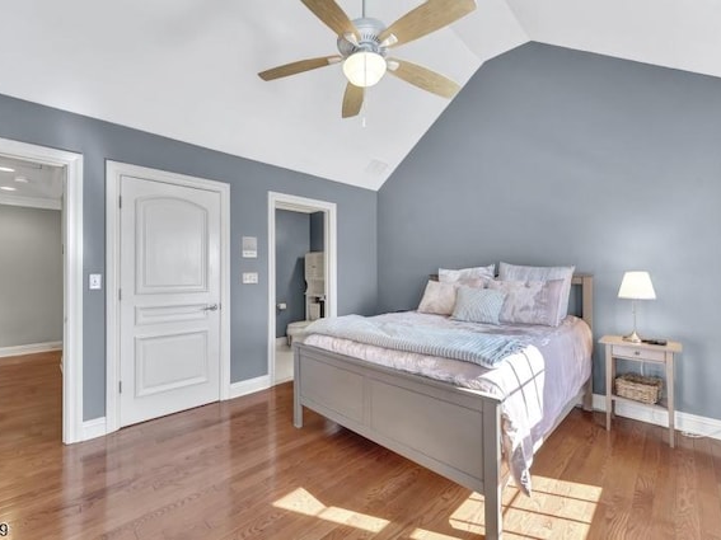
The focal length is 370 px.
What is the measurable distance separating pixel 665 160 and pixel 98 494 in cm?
470

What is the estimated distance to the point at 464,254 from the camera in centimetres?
443

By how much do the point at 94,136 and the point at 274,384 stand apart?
9.32 ft

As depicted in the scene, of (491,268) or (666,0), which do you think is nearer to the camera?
(666,0)

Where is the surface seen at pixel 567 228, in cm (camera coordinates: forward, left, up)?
(368, -202, 41)

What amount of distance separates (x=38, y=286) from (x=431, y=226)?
19.9 ft

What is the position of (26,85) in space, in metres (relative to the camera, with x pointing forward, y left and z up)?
(2.41, 2.27, 1.25)

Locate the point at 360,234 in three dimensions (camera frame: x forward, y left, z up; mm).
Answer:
(5117, 9, 495)

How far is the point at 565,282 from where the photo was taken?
3.34 m

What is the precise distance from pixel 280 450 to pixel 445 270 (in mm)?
2718

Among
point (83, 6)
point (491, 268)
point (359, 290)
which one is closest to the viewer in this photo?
point (83, 6)

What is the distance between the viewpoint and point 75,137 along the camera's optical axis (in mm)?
2697

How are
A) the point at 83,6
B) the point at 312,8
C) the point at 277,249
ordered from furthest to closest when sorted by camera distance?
the point at 277,249, the point at 83,6, the point at 312,8

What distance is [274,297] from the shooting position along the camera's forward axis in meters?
4.06

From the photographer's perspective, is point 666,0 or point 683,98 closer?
point 666,0

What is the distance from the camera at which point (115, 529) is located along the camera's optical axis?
1.78m

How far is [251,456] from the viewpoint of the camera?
250 cm

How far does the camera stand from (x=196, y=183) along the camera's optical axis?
11.1ft

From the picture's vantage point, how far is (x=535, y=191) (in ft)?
12.7

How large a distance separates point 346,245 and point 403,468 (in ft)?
9.94

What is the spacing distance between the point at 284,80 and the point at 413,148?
2.12 meters

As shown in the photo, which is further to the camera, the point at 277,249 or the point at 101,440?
the point at 277,249

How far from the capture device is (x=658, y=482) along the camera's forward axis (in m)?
2.29
